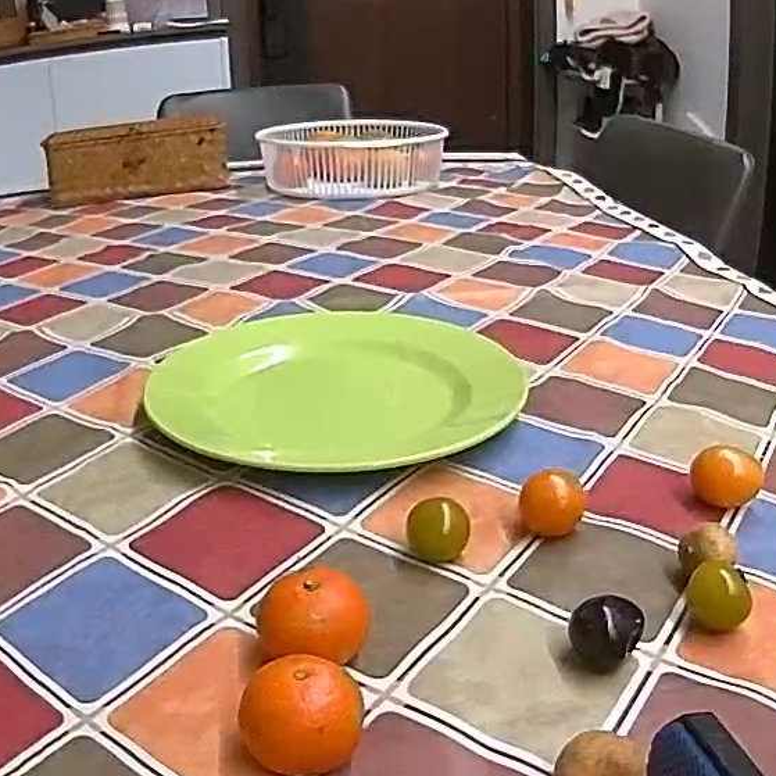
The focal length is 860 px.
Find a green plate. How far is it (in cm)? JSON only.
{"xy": [325, 388], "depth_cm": 51.5}
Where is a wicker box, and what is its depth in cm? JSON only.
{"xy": [133, 156], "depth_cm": 110.4}
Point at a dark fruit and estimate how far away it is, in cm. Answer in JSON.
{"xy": [603, 625], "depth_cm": 29.0}
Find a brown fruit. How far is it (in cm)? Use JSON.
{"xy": [603, 769], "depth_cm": 22.8}
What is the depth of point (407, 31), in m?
2.385
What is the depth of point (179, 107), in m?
1.455
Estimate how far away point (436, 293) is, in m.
0.682
